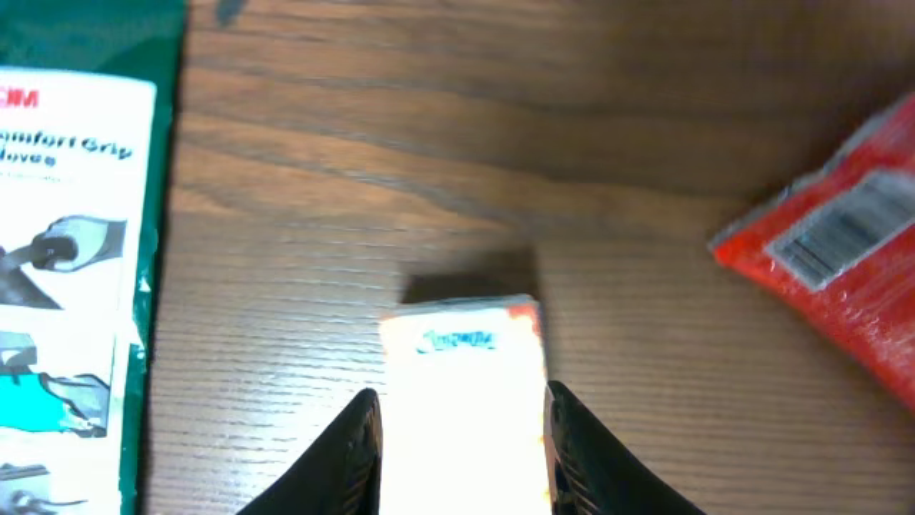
If an object at the centre and the green glove pack were listed from left to right, would the green glove pack be listed before or after the centre object?
before

From the camera's view, which way, left or right, would the barcode need to slide to meet the gripper?
left

Suppose the wrist-camera picture is spun 180 degrees. Of the barcode or the green glove pack, which ends up closer to the image's top?
the barcode

If a text caption were centered exactly between the green glove pack and the red packet at (821, 245), on which side of the caption would the green glove pack be: right or left?
left

If this photo were rotated 180 degrees, which would then sit nearer the top edge, the green glove pack or the barcode?
the barcode

